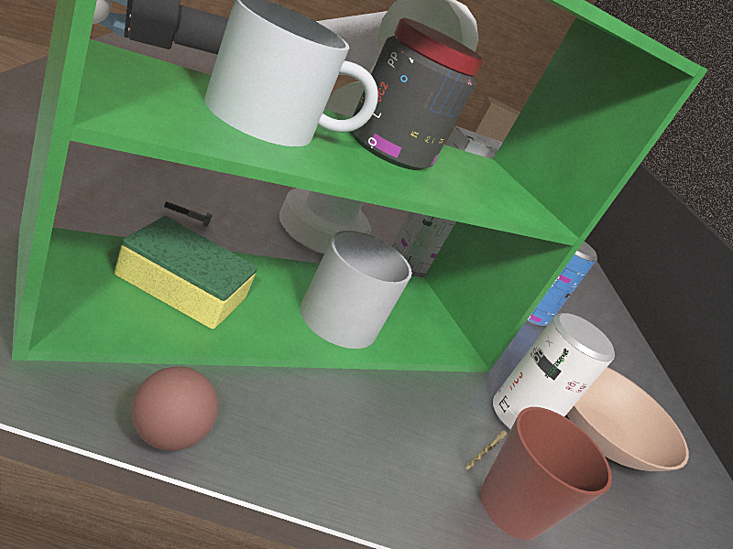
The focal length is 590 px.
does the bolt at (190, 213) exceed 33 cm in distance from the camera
Yes
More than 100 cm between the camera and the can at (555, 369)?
No
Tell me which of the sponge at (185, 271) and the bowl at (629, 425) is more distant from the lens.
bowl
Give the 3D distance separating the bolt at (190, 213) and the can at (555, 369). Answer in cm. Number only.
41.7
